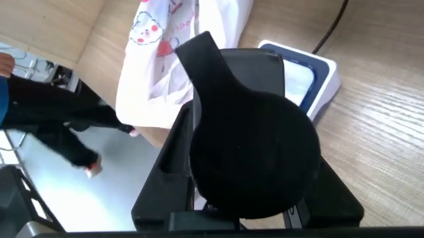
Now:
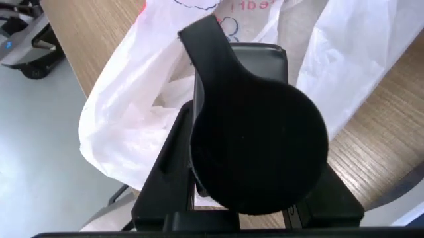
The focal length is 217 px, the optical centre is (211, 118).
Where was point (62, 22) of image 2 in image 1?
[91, 77]
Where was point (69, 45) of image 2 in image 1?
[100, 88]
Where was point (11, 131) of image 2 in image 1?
[82, 175]
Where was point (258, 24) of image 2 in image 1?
[187, 35]
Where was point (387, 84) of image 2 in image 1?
[250, 40]
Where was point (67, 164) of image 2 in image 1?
[129, 183]
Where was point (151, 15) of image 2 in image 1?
[130, 56]
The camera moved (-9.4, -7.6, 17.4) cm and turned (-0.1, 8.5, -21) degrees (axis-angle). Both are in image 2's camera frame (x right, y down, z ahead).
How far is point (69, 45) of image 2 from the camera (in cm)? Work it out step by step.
Match in image 1: (100, 88)
Lens distortion: small
Corrected for the turn = (100, 88) rotated by (0.1, -8.5, 21) degrees = (77, 38)
Shift in x = 77 - 69 = 8 px, too small to triangulate
Depth ≈ 32.2 cm
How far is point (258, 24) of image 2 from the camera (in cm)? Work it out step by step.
Match in image 1: (187, 35)
Lens distortion: small
Corrected for the turn = (187, 35) rotated by (0.1, -8.5, 21) degrees = (187, 24)
Shift in x = 187 - 258 = -71 px
Pixels from centre = 187 - 211 = -24 px
Depth = (focal length * move right - pixels from centre * move ahead) / shift = (217 * (-9.4) - (-24) * 17.4) / (-71) = (-2039.8 - (-417.6)) / (-71) = -1622.2 / (-71) = 22.8 cm
